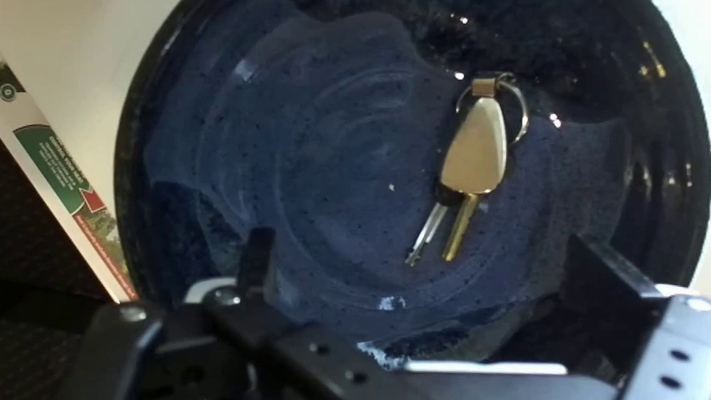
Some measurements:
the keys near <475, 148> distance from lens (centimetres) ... 20
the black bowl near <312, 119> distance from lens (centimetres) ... 21
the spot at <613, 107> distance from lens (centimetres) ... 19
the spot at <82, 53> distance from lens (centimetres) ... 21
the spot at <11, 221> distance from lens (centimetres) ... 98
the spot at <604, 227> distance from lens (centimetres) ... 21
